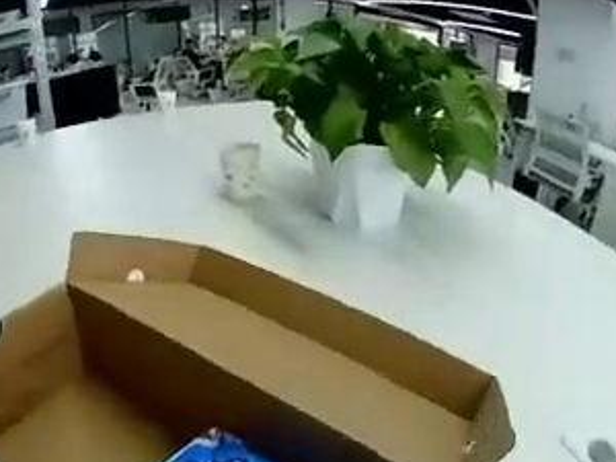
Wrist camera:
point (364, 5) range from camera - 578.1 cm
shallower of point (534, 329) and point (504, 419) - point (504, 419)
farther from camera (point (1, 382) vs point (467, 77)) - point (467, 77)
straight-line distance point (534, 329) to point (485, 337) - 8.4 cm
